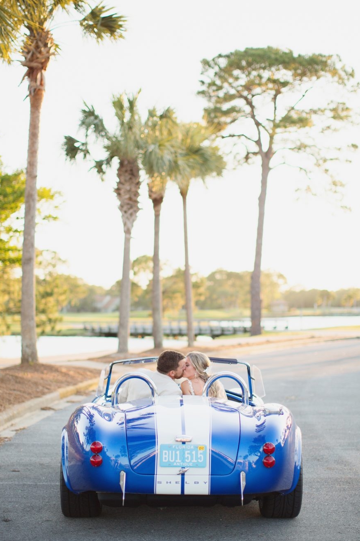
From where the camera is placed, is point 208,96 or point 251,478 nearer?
point 251,478

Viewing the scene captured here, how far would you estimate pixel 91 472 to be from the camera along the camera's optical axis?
4104 mm

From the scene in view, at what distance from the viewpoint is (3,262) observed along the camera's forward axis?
2247 centimetres

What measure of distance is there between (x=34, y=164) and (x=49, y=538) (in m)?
11.6

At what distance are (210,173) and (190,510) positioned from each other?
20.3 metres

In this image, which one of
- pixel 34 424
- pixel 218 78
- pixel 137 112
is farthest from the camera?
pixel 218 78

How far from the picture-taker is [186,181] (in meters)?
22.9

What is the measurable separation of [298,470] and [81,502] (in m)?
1.56

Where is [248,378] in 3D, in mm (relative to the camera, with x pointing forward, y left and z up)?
(5522, -607, -948)

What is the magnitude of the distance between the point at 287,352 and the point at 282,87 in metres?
16.8

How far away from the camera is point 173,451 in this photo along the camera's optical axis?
159 inches

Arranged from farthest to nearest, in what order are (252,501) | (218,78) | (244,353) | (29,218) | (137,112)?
(218,78) > (244,353) > (137,112) > (29,218) > (252,501)

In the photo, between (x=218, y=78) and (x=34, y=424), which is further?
(x=218, y=78)

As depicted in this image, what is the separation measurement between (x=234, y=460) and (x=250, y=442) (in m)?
0.17

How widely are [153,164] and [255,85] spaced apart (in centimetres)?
1644

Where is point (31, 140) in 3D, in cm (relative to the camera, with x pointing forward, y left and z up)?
(1469, 352, 307)

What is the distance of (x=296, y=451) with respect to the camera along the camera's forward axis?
174 inches

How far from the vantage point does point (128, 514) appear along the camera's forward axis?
4.71m

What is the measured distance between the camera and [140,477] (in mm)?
4005

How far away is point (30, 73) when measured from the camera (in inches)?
587

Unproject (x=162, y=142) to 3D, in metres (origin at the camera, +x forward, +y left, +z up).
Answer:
(21.23, 0.60, 4.37)

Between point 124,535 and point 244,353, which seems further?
point 244,353

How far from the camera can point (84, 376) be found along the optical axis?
14.9m
